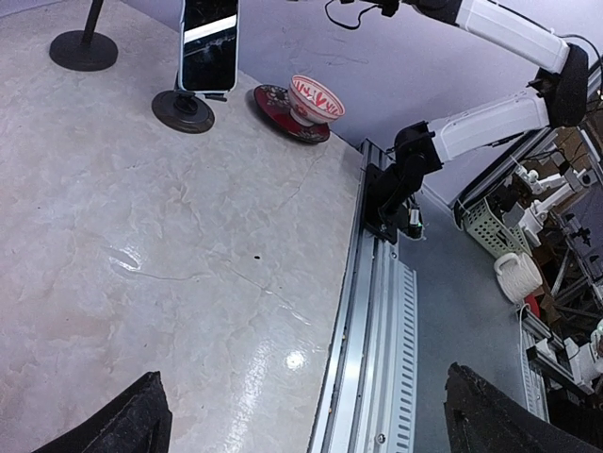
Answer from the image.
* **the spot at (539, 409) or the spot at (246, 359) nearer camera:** the spot at (246, 359)
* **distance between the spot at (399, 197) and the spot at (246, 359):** 0.365 m
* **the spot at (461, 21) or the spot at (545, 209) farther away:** the spot at (545, 209)
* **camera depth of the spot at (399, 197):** 0.526 m
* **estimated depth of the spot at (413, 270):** 0.506 m
